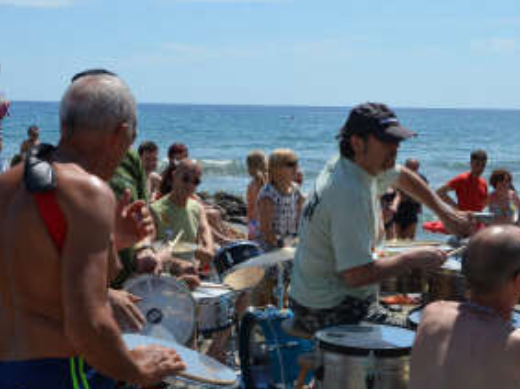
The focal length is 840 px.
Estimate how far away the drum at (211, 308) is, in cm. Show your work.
Opposite edges: (208, 282), (208, 336)
Physical size ~ 33.4 cm
Size in pixels = 336 - 282 = 54 px
Depth = focal length * physical size / size in pixels = 840 * 33.4 / 54 = 519.6 cm
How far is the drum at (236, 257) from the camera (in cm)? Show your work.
Opposite edges: (216, 273), (259, 245)
Physical size ~ 36.8 cm
Size in pixels = sqrt((259 - 216)**2 + (273 - 245)**2) = 51 px
Depth = focal length * physical size / size in pixels = 840 * 36.8 / 51 = 606.1 cm
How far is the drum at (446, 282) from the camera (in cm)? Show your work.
Opposite edges: (448, 258), (448, 300)
Physical size ~ 21.4 cm
Size in pixels = 300 - 258 = 42 px
Depth = focal length * physical size / size in pixels = 840 * 21.4 / 42 = 428.0 cm
